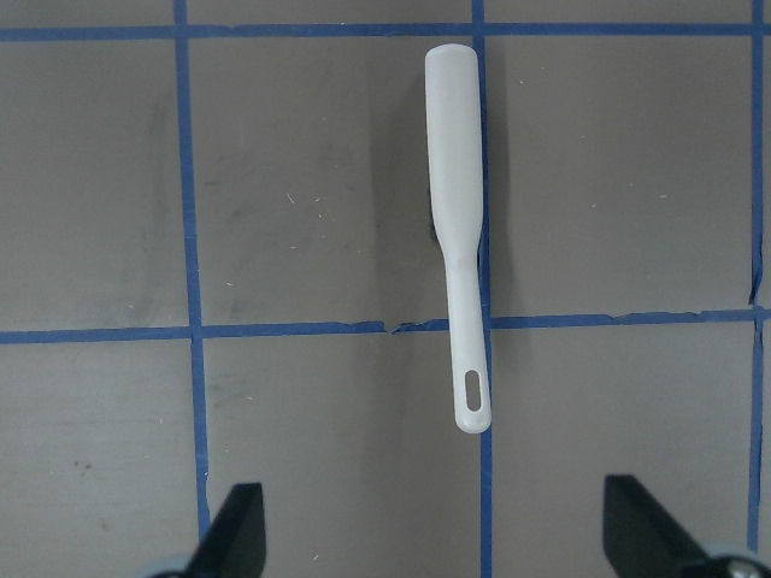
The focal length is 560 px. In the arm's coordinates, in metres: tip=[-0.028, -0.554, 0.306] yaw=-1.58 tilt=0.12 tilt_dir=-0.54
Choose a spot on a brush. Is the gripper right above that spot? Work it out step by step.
Brush: pixel (459, 266)
Going straight down, the gripper lands at: (383, 362)
Gap right in the picture: about 0.053 m
Gap up in the picture: about 0.074 m
Picture right, in the arm's axes = (cos(yaw), sin(yaw)) = (cos(-1.58), sin(-1.58)) = (-0.009, -1.000)
Picture up, in the arm's axes = (-sin(yaw), cos(yaw)) = (1.000, -0.009)
Move = gap right * picture right + gap up * picture up = 0.053 * (-0.009, -1.000) + 0.074 * (1.000, -0.009) = (0.074, -0.054) m
Target = tip + move = (-0.028, -0.554) + (0.074, -0.054) = (0.046, -0.608) m
Distance to move = sqrt(0.074^2 + (-0.054)^2) = 0.092 m
Lined up (within 0.02 m)? 0.092 >= 0.02, so no
